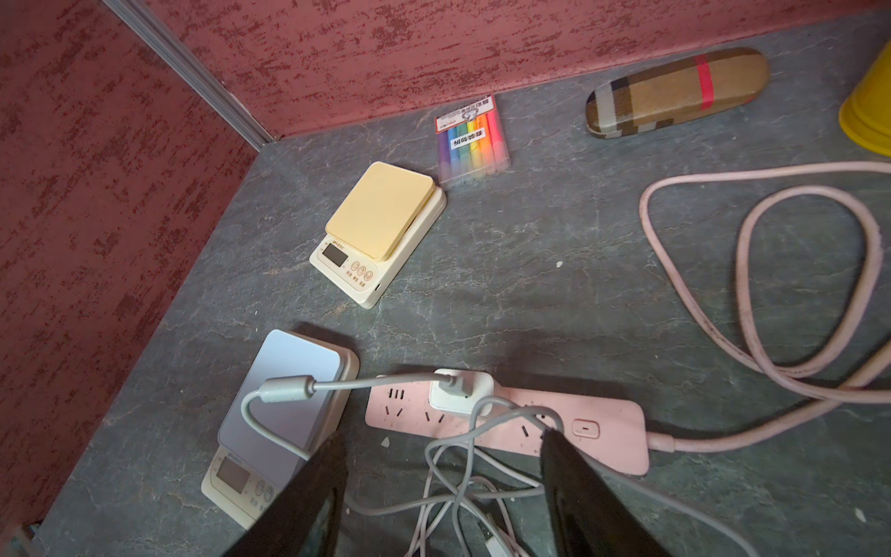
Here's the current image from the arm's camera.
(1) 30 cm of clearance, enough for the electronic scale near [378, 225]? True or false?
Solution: True
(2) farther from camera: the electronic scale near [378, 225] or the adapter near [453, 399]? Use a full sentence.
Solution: Of the two, the electronic scale near [378, 225] and the adapter near [453, 399], the farther is the electronic scale.
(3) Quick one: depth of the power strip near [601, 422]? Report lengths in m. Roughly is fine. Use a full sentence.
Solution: From where the picture was taken, the power strip near [601, 422] is about 0.23 m away.
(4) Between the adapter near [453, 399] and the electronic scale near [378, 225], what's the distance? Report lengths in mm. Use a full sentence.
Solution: distance from the adapter near [453, 399] to the electronic scale near [378, 225] is roughly 247 mm
